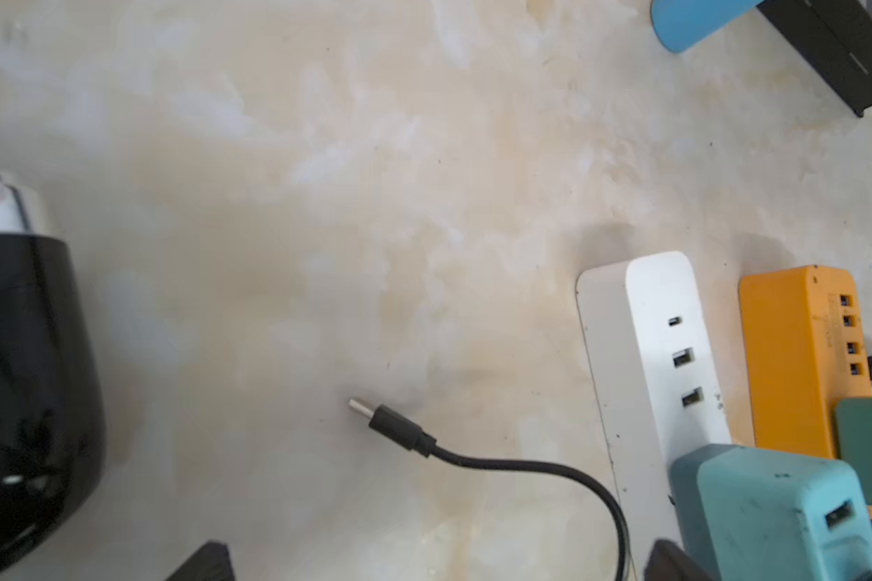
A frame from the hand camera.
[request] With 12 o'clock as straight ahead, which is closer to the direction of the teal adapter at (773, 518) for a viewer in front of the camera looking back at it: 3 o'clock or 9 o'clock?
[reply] 9 o'clock
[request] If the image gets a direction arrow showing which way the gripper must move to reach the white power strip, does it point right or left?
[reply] right
